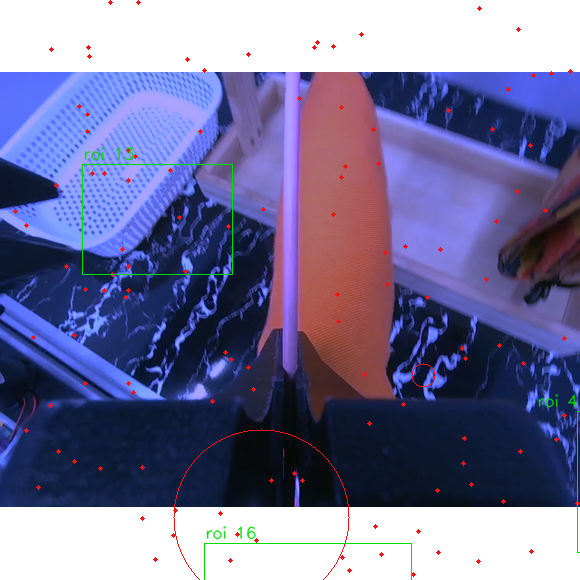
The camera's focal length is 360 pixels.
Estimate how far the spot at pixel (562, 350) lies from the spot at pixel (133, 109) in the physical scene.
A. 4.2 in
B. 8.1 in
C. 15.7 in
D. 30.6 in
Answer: D.
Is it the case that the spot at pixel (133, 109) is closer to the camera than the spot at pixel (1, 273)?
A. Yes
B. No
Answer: B.
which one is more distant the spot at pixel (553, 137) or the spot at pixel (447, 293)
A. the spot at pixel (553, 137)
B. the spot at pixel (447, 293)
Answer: A.
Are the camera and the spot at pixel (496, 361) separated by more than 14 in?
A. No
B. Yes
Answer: B.
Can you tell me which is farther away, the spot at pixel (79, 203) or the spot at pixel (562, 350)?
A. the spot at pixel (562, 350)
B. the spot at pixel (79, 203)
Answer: B.
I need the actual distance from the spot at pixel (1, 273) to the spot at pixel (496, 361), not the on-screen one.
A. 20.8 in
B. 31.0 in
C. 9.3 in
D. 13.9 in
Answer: A.
